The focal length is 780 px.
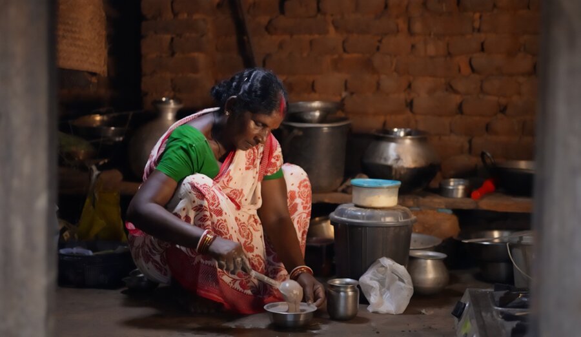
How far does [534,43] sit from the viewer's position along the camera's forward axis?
524cm

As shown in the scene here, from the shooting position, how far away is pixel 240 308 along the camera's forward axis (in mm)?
3654

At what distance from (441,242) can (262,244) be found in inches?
55.8

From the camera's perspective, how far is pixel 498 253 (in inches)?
173

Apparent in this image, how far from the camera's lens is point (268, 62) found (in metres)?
5.44

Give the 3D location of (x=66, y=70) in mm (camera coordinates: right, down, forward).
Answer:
(-1103, -482, 3848)

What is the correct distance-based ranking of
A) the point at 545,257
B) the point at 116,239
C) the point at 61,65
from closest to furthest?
the point at 545,257
the point at 61,65
the point at 116,239

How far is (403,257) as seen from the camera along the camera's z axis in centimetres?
403

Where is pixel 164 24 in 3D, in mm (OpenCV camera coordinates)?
(-853, -980, 5301)

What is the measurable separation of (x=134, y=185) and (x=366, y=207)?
1.67 metres

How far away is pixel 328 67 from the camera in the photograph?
5410mm

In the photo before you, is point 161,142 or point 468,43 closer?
point 161,142

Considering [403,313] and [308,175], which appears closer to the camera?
[403,313]

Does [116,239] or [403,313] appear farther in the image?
[116,239]

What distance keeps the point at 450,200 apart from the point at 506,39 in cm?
121

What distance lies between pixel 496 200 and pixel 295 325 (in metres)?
1.99

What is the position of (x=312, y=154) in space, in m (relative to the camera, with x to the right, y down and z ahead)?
(0.14, -0.09, 4.96)

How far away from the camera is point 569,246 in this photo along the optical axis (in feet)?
3.32

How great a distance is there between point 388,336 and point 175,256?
1033mm

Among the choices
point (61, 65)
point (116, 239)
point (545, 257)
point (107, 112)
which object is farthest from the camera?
point (107, 112)

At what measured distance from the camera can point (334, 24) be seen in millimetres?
5367

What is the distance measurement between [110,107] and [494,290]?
357 cm

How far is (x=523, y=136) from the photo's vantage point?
17.6 ft
